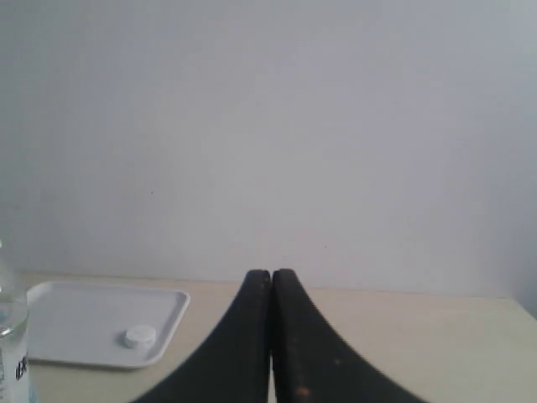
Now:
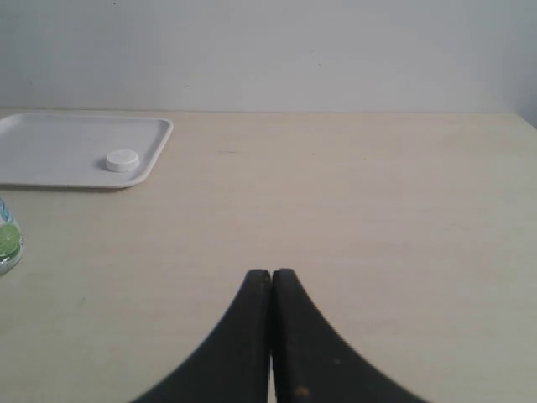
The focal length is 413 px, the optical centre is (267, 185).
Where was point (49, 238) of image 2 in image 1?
out of view
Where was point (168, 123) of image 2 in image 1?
[185, 296]
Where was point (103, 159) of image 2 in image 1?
[122, 334]
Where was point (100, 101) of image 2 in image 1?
[125, 270]
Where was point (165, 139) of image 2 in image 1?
[182, 314]
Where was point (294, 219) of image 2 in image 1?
out of view
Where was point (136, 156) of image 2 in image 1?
[153, 333]
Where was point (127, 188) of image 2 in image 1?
[143, 368]
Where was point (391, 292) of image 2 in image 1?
out of view
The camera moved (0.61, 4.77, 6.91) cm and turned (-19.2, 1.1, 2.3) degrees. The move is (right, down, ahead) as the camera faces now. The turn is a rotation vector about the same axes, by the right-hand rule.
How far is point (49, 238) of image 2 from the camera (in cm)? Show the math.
Match in image 1: out of view, so can't triangulate
Estimated depth ≈ 41.7 cm
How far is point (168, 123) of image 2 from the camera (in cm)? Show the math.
Match in image 1: (185, 296)
Lens distortion: small
Without the rotation = (185, 296) rotated by (19.2, -1.1, -2.3) degrees = (181, 158)
Shift in y = 158 - 123 = 35 px
Pixels from centre = 158 - 185 = -27 px
Depth = (focal length × move down - pixels from centre × move ahead) / shift = (413 × 4.77 - (-27) × 6.91) / 35 = (1970.01 - (-186.57)) / 35 = 2156.58 / 35 = 61.6 cm
